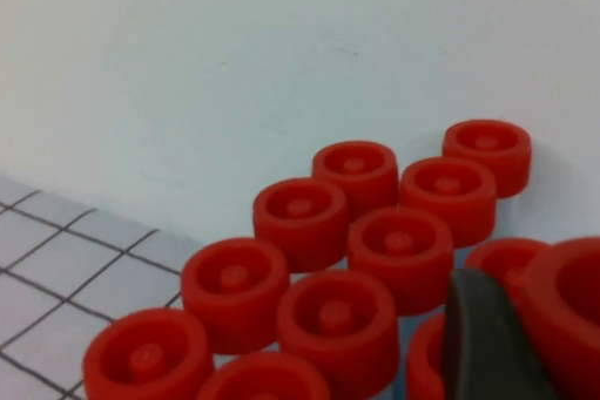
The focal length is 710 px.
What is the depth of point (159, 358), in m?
0.177
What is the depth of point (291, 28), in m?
0.319
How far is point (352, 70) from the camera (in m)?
0.310
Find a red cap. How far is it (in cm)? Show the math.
Position in the image: (152, 356)
Endpoints: (85, 354), (210, 354)
Size in pixels = 210 - 85 = 125 px
Physical size ≈ 3.1 cm
Distance = focal length · physical size / size in pixels = 710 · 3.1 / 125 = 17.6 cm
